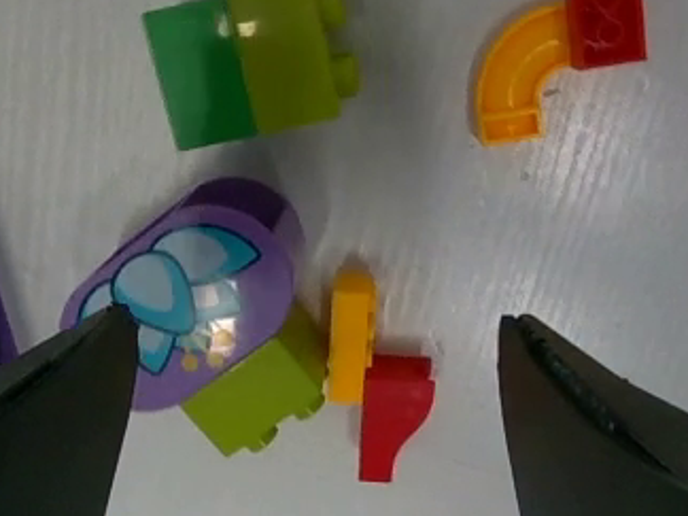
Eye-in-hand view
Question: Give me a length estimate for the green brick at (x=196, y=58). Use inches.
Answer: 1.2 in, roughly.

